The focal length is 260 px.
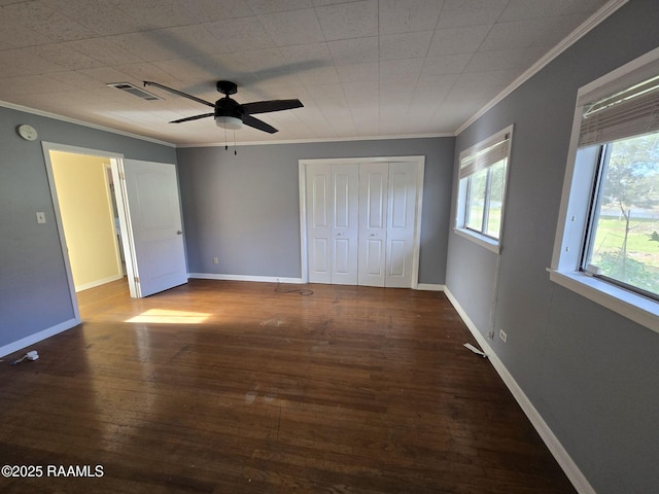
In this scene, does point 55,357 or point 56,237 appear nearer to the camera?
point 55,357

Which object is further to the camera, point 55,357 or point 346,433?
point 55,357

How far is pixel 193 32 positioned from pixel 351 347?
2.71 metres

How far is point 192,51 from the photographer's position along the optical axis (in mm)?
1670

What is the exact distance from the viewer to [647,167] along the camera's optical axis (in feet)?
3.78

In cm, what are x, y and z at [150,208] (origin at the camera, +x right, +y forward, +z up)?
(-281, 410, 61)

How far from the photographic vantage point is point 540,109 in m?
1.78

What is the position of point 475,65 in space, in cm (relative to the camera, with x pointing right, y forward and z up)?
(104, 187, 130)

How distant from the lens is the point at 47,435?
1658 mm

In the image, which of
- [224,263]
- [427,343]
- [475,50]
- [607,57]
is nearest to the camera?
[607,57]

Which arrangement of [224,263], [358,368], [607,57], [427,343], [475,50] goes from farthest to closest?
[224,263] → [427,343] → [358,368] → [475,50] → [607,57]

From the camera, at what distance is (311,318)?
3287 millimetres

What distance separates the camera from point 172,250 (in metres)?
4.50

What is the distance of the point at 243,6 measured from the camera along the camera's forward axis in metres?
1.27

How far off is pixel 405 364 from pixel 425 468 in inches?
36.6

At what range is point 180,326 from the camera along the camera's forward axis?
122 inches

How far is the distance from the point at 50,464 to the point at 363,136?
4464 mm

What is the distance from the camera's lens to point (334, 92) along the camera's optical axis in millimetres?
2346

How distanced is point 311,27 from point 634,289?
81.8 inches

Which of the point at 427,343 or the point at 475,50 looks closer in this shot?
the point at 475,50

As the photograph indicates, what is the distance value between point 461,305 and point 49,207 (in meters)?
4.97

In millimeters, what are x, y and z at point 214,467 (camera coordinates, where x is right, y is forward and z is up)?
(-644, 1460, -1239)

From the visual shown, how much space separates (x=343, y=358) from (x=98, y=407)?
6.23 feet
